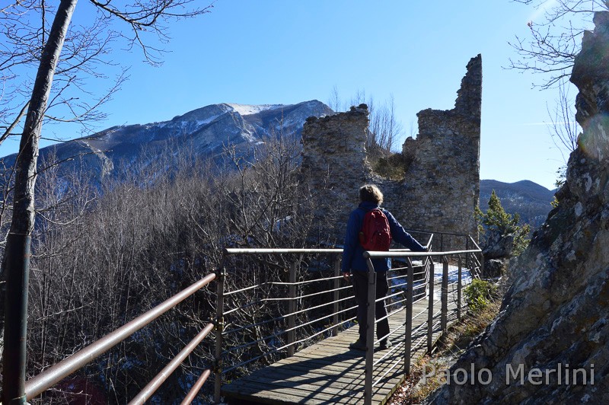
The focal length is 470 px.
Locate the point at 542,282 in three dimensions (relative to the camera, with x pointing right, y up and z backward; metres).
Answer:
(1.32, -0.44, -2.59)

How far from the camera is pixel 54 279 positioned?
16.8m

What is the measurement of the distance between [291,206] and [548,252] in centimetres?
1210

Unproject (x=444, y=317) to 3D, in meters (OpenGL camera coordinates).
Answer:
(1.73, -1.43, -5.81)

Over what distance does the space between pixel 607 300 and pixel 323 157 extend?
51.5 ft

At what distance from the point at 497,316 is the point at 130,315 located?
15971mm

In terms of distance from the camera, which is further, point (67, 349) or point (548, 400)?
point (67, 349)

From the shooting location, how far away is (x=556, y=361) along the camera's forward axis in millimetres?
2125

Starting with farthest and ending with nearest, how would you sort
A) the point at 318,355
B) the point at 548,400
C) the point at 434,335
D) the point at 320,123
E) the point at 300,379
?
the point at 320,123 > the point at 434,335 > the point at 318,355 > the point at 300,379 > the point at 548,400

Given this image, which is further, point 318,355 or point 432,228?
point 432,228

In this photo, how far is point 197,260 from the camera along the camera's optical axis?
1498cm

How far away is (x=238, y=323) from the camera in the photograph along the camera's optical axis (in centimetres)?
1102

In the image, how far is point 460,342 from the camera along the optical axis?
5324 millimetres

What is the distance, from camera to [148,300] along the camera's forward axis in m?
15.9

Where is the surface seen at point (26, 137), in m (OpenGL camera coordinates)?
(-3.57, 0.83, -6.00)

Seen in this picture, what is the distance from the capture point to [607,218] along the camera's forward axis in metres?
2.31

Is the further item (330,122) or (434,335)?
(330,122)

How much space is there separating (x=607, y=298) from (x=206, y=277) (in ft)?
7.36

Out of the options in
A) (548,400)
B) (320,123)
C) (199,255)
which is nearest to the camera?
(548,400)

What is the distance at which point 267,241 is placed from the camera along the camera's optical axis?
11680 mm

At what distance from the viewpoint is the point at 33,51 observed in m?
6.60

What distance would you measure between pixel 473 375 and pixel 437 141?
1564 cm

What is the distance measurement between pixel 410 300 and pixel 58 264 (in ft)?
54.9
